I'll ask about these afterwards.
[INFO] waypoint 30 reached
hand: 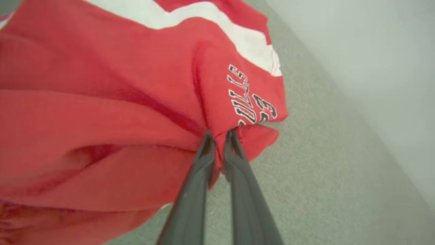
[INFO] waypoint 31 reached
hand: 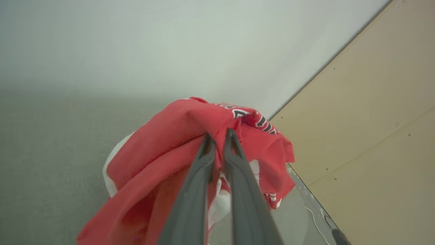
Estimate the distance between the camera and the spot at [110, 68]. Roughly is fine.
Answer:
43 centimeters
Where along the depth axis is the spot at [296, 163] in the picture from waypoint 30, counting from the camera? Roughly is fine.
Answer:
19 centimeters
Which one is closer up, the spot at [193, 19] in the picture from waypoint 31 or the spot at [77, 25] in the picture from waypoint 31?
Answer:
the spot at [77, 25] in the picture from waypoint 31
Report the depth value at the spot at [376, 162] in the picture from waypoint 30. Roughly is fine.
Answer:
29 centimeters
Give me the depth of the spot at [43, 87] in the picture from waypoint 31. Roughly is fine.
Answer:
37 centimeters
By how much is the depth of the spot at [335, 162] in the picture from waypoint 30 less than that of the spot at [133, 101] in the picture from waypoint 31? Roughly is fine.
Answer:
32 centimeters
